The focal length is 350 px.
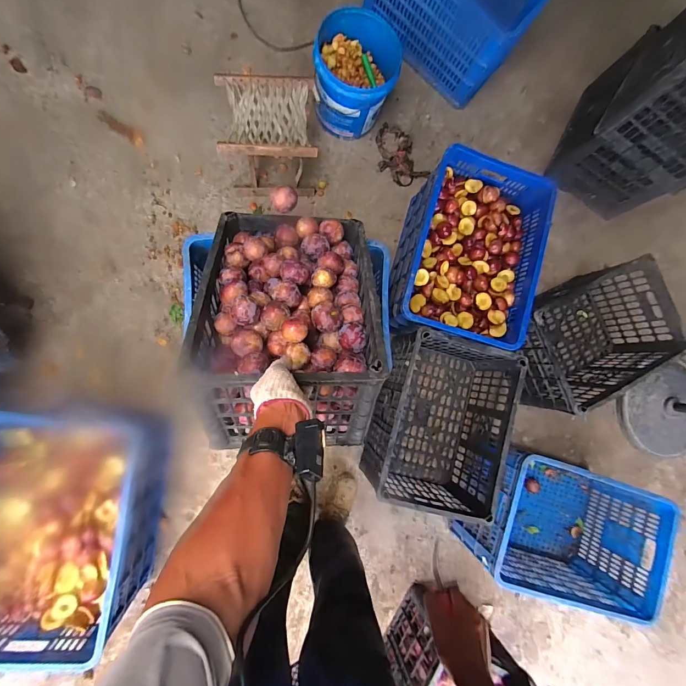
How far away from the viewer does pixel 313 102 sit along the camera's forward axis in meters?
1.263

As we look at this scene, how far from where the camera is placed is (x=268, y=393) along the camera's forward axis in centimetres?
48.4

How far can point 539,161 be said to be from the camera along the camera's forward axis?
143.6cm

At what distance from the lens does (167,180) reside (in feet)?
3.948

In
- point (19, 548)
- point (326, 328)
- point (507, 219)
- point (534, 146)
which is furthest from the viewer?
point (534, 146)

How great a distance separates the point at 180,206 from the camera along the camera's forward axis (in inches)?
47.09

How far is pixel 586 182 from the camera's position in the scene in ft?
4.465

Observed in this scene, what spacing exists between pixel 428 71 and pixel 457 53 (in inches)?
4.85

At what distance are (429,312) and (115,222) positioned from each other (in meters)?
1.075

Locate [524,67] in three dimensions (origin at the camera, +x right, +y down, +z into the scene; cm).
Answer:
(77.2, -117.0, 148.2)

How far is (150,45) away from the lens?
49.09 inches

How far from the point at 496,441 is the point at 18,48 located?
201.8 cm

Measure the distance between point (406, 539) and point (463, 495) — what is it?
29.3cm

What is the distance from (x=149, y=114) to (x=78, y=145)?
0.259 metres

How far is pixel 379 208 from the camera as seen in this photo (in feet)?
4.377

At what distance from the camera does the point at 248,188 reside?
3.984ft

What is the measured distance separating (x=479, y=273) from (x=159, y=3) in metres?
1.535

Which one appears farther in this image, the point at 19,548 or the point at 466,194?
the point at 466,194

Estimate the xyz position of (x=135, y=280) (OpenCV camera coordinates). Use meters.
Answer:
(-0.682, -0.203, 1.154)

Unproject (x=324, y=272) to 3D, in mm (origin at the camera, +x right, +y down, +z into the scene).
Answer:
(-40, -154, 770)

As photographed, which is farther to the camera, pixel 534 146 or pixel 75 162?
pixel 534 146

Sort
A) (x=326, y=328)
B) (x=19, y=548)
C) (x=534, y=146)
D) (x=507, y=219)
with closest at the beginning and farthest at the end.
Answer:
(x=326, y=328)
(x=19, y=548)
(x=507, y=219)
(x=534, y=146)

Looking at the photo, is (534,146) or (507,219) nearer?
(507,219)
